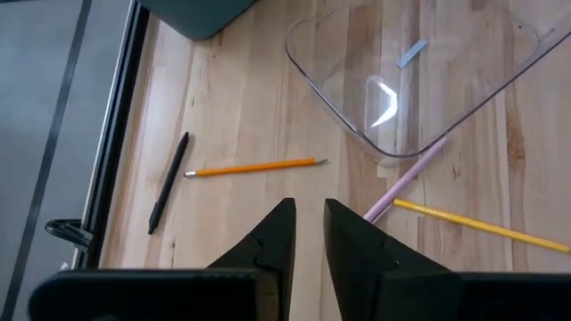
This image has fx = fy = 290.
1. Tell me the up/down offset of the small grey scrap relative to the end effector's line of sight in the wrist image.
6.1 cm up
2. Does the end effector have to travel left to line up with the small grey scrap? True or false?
false
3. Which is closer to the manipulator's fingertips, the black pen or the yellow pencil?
the yellow pencil
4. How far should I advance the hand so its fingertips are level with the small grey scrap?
about 28.0 cm
